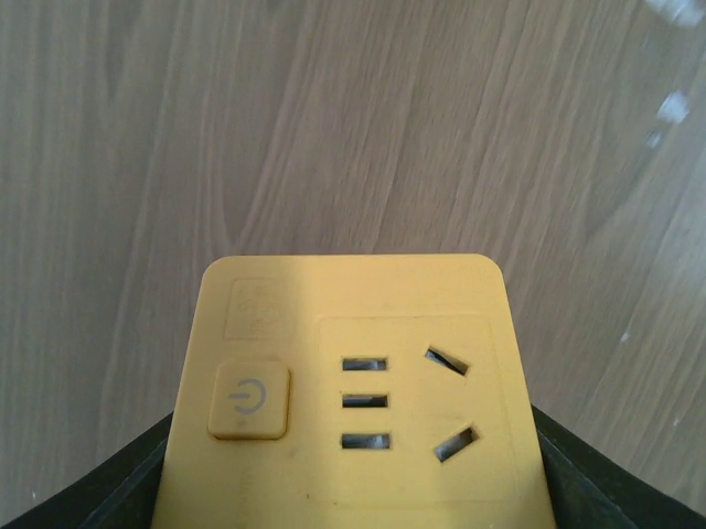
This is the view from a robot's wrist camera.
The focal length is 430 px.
more distant of the point at [268, 160] / the yellow socket @ [353, 386]: the point at [268, 160]
depth to the point at [193, 500]: 0.062 metres
the point at [659, 294] z-depth: 0.159 metres
the point at [439, 365] distance from viewpoint: 0.069 metres
the point at [230, 446] compared to the point at [487, 44], nearer: the point at [230, 446]
depth at the point at [506, 40]: 0.157 metres
dist the point at [659, 294] to the point at [487, 44]: 0.112 metres
